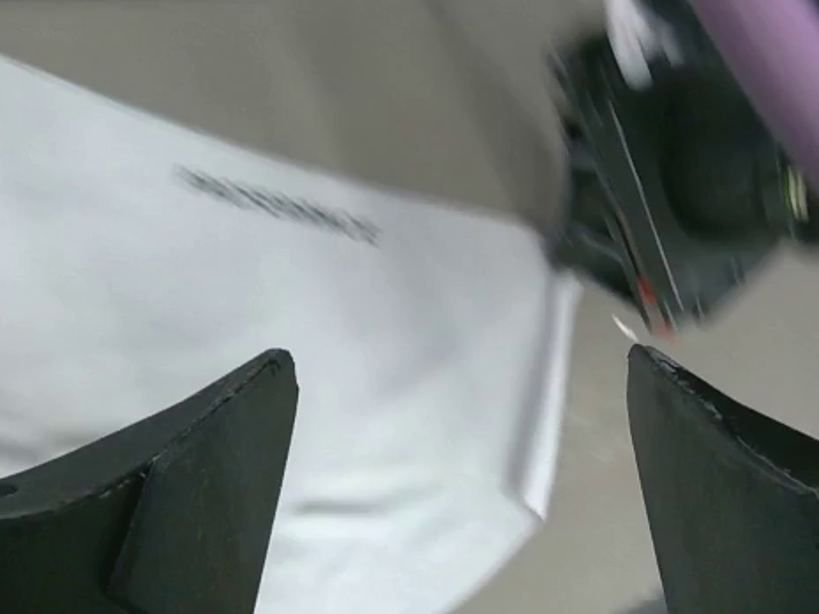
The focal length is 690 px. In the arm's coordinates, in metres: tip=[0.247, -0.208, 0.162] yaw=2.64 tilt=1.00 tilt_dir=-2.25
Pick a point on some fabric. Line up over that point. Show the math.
Fabric: at (89, 256)
Spot straight below the gripper: (370, 357)
Gap right in the picture ≈ -0.112 m
Gap up in the picture ≈ 0.039 m
Picture right, in the arm's axes = (cos(yaw), sin(yaw)) = (cos(2.64), sin(2.64)) = (-0.877, 0.481)
Picture up, in the arm's axes = (-sin(yaw), cos(yaw)) = (-0.481, -0.877)
Move = gap right · picture right + gap up · picture up = -0.112 · (-0.877, 0.481) + 0.039 · (-0.481, -0.877) = (0.079, -0.088) m
New position = tip + move = (0.247, -0.208) + (0.079, -0.088) = (0.326, -0.296) m
Distance to move = √(0.079² + (-0.088)²) = 0.118 m
Already lined up (within 0.02 m)? 0.118 ≥ 0.02, so no
